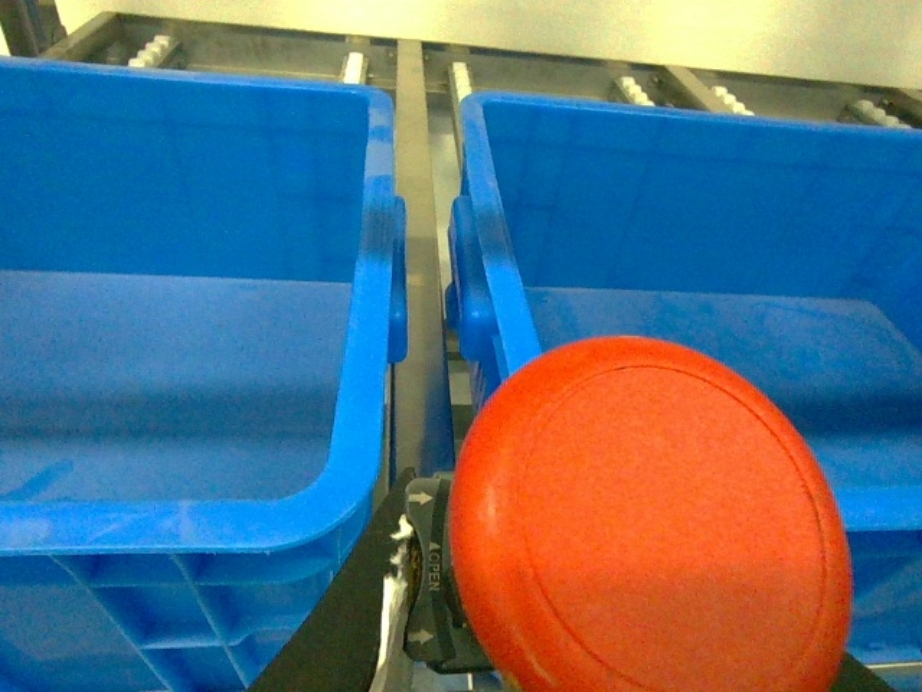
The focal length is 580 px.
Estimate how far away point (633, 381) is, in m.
0.067
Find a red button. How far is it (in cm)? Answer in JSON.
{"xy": [649, 537], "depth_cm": 5.3}
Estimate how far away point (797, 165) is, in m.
0.437
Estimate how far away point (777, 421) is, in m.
0.064
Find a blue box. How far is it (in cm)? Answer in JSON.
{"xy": [203, 294], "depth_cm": 44.5}
